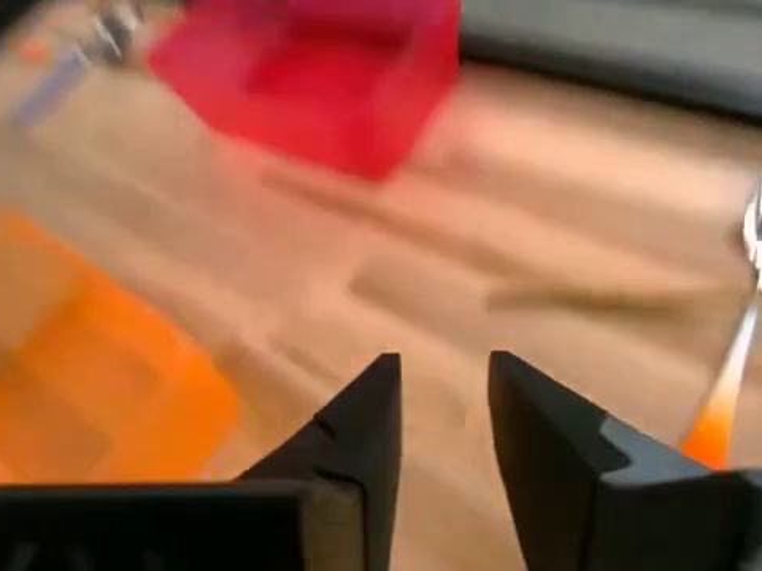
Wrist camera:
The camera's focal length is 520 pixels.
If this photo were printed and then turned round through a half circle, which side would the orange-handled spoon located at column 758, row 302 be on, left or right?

Left

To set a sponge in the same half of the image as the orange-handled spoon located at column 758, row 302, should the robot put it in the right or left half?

Right

